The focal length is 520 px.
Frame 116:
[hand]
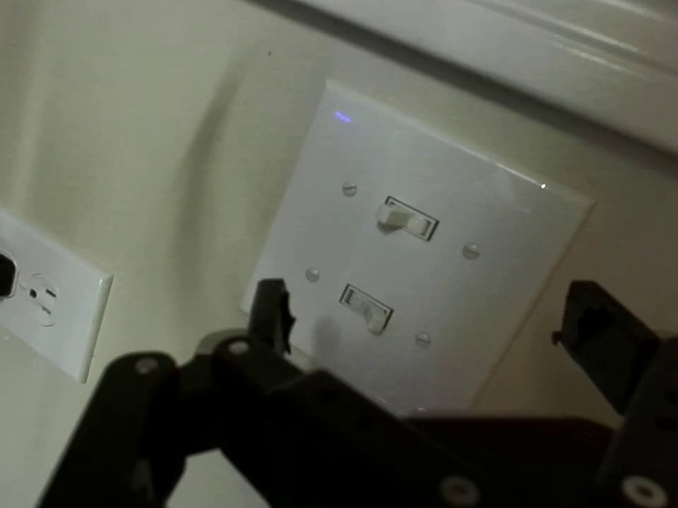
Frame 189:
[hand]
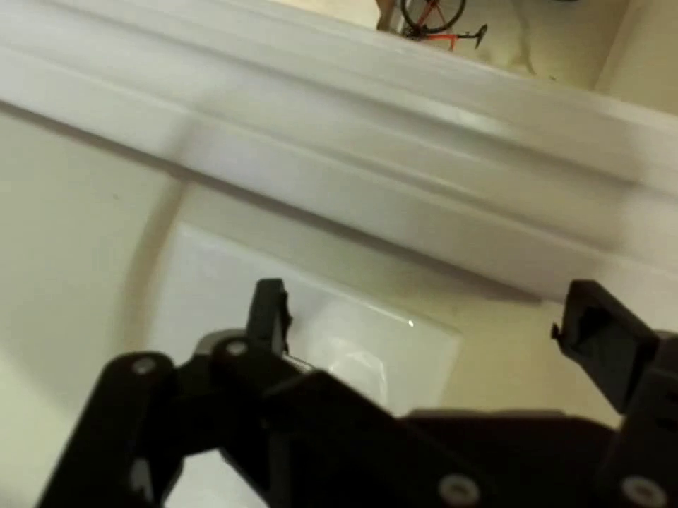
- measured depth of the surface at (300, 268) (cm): 21
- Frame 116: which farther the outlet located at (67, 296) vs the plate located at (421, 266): outlet
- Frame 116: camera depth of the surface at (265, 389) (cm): 10
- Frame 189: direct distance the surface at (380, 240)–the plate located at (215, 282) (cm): 7
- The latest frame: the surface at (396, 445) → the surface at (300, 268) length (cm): 13
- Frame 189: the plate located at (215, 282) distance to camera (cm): 21
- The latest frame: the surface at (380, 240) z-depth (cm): 20
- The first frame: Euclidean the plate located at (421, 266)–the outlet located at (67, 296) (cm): 22
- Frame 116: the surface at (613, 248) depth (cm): 20
